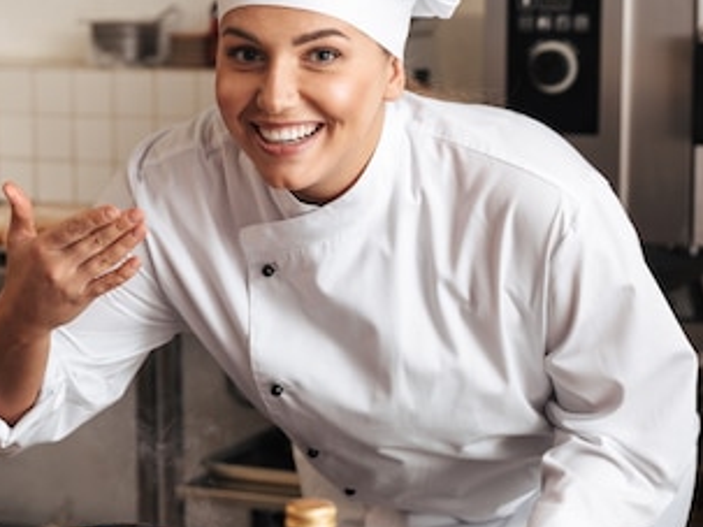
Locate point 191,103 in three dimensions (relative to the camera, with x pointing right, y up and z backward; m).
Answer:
(-0.35, 0.35, -4.33)

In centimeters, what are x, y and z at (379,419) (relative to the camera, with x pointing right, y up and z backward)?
(3, -18, -236)

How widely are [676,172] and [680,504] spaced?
1158mm

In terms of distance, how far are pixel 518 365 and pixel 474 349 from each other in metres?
0.05

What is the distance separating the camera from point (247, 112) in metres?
2.13

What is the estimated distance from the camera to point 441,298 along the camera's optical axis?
2.32m

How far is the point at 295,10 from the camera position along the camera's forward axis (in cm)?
213

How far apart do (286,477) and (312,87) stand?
1.75 meters

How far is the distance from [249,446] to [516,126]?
1.72 meters

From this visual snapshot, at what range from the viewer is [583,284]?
2.21m

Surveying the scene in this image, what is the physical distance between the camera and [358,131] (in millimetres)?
2185

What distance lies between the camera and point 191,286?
243 cm

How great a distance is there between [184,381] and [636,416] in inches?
76.2

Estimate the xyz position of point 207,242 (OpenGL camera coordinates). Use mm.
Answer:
(-175, 25, -2416)

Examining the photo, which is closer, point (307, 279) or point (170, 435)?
point (307, 279)

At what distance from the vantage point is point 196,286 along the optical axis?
2432 mm

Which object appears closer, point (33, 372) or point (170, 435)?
point (33, 372)

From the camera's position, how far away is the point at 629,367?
217 cm

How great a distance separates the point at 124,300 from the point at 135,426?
1676 millimetres

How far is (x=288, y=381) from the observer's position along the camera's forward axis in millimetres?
2368

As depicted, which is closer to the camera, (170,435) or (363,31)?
(363,31)
